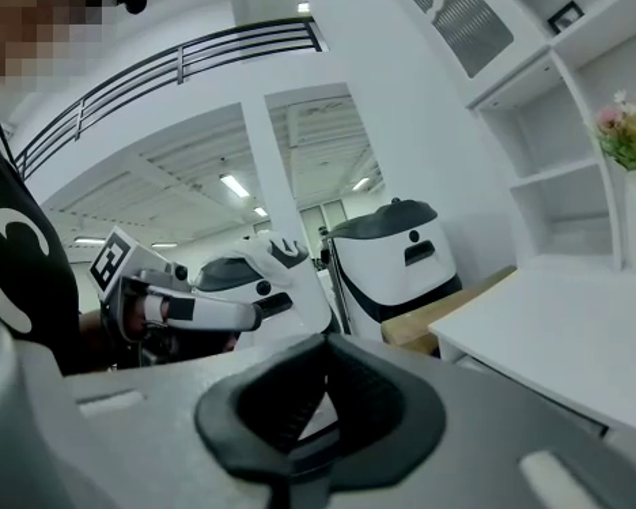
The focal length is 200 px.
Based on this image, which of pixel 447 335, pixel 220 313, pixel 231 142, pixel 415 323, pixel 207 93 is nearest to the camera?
pixel 220 313

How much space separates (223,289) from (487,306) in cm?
81.3

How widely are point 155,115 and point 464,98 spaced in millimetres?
2307

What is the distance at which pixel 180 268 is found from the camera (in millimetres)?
225

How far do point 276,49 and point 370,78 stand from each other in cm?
131.7

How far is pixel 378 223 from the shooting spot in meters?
0.857

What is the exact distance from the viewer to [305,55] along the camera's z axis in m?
1.471

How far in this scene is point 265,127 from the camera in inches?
59.35

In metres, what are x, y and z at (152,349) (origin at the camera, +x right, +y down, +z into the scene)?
(-0.169, 0.100, 0.172)

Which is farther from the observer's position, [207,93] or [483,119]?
[207,93]

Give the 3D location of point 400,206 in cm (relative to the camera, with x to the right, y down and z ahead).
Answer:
(36.9, -21.3, 86.1)

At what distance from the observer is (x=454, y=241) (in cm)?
105.7

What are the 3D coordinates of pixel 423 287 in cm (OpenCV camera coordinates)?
(45.9, 15.3, 83.7)

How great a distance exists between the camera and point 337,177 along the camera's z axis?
4.134 metres

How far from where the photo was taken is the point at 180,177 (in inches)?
106.05

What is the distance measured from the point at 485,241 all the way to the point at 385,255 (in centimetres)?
54.3

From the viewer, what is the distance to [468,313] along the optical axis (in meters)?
0.415

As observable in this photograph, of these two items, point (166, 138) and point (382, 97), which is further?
point (166, 138)

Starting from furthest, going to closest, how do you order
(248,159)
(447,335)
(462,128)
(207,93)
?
(248,159) > (207,93) > (462,128) > (447,335)

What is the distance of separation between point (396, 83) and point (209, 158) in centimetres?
257.6

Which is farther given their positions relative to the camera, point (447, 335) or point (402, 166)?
point (402, 166)

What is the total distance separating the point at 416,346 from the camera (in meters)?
0.546

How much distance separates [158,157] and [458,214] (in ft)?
10.342
